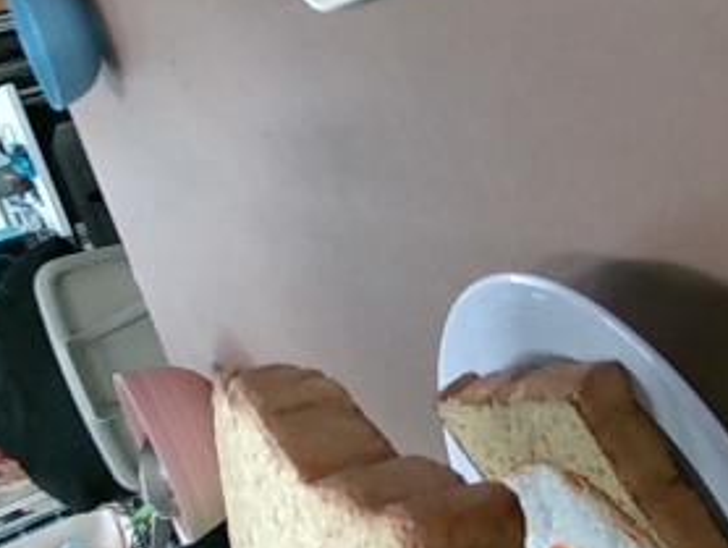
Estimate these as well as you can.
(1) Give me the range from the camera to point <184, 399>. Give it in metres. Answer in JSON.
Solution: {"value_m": 1.072}
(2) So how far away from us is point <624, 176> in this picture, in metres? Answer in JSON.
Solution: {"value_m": 0.309}
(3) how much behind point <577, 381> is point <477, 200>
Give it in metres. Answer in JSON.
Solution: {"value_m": 0.115}
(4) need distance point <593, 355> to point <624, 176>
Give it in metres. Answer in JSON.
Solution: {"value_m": 0.056}
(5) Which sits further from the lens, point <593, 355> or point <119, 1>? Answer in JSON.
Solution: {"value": "point <119, 1>"}
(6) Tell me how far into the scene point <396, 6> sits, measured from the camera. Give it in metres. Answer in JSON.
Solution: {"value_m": 0.414}
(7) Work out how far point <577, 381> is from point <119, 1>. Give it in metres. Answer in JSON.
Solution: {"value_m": 0.685}
